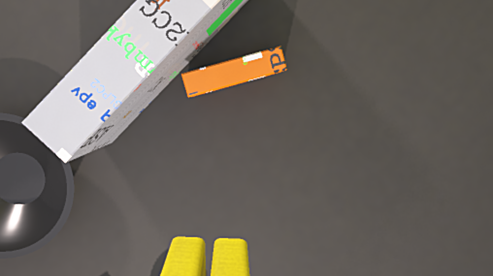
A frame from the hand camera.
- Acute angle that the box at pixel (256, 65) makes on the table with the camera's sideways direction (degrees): 15
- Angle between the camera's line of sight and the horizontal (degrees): 84
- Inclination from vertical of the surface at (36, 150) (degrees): 51
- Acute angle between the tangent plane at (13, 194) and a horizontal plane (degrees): 0
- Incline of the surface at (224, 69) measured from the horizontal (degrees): 1
